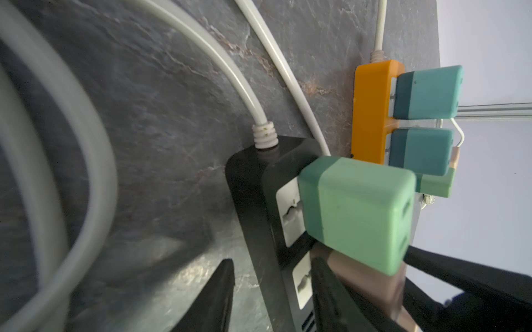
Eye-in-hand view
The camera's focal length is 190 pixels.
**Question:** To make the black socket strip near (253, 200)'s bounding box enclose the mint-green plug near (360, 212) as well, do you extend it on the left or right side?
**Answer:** right

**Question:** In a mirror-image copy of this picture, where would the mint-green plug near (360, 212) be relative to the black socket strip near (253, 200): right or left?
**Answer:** left

